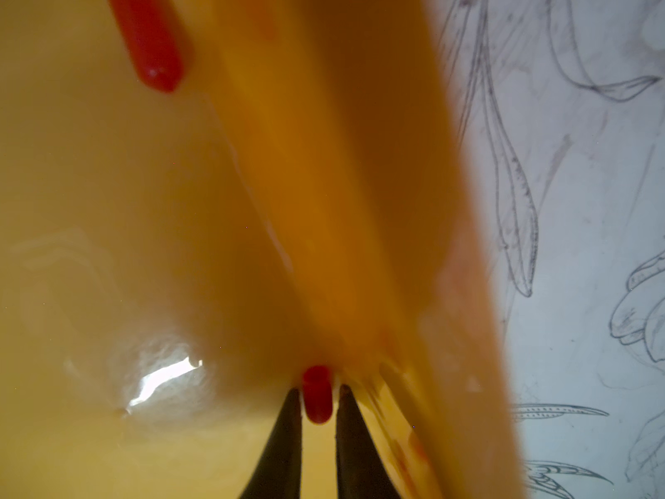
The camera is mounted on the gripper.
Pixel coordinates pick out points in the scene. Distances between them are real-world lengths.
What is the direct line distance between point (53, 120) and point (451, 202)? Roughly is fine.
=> 10 cm
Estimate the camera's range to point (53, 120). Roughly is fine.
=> 6 cm
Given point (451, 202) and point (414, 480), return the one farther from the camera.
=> point (414, 480)
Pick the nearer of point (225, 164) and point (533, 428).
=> point (225, 164)
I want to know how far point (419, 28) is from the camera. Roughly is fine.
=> 7 cm
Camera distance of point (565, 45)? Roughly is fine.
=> 8 cm
